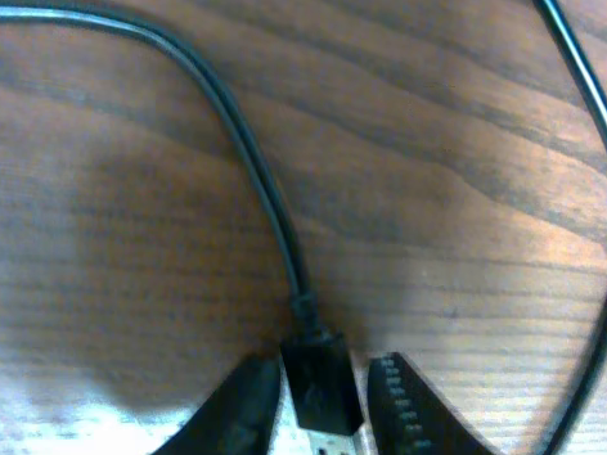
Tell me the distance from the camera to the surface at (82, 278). Depth: 86 mm.
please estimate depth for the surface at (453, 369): The surface at (453, 369) sits about 110 mm away.
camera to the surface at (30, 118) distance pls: Depth: 79 mm.
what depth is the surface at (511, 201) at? It's roughly 104 mm from the lens.
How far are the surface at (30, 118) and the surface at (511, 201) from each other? Somewhere around 108 mm.
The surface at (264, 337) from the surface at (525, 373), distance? Estimated: 76 mm.
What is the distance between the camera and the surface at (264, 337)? Estimated at 97 mm.
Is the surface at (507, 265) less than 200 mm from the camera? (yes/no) yes
